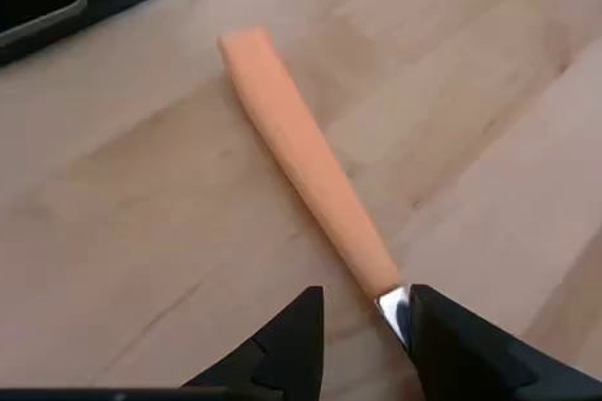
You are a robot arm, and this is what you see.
- How much distance separates the camera from the pale orange handle?
Options: 2.1 cm | 3.9 cm | 7.4 cm | 14.0 cm
- 14.0 cm
- The pale orange handle width?
Options: 1.6 cm | 3.0 cm
- 1.6 cm
